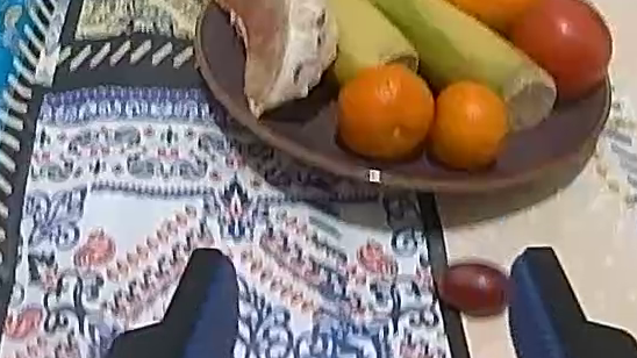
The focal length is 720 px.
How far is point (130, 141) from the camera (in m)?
0.282
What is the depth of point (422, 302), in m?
0.260
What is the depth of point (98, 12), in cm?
34.4
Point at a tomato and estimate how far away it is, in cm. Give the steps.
Pixel: (559, 47)
Opposite edges: (536, 5), (603, 84)
Apparent size = √((603 - 536)² + (84 - 5)²) = 104 px
Real size ≈ 4.7 cm
Depth = focal length · real size / apparent size = 720 · 4.7 / 104 = 32.5 cm
